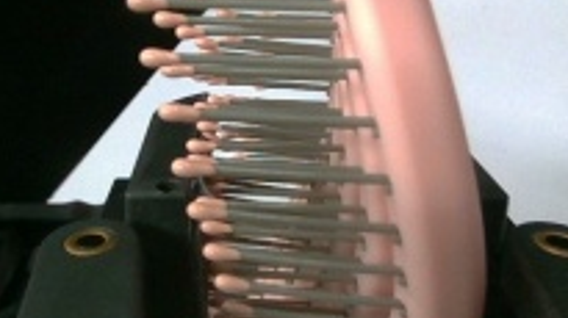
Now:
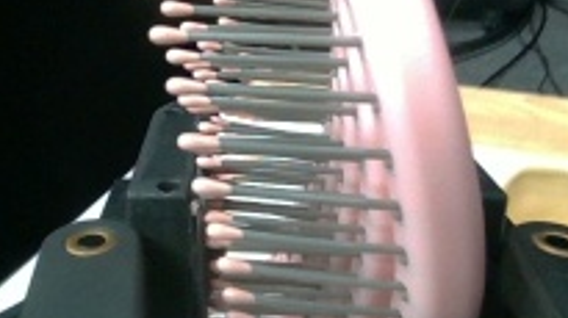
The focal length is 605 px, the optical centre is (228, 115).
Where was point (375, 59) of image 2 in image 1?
moved
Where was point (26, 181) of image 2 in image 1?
[124, 51]
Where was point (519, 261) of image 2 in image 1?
on the gripper
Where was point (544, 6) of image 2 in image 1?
out of view
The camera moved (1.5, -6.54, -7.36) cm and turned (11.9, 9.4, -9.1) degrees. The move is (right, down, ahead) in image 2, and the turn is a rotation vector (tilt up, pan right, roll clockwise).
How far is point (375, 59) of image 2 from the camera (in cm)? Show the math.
In image 1: it moved, so can't triangulate
Depth: about 6.6 cm
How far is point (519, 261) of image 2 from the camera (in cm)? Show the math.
In image 1: it moves with the camera, so can't triangulate
Depth: about 7.1 cm
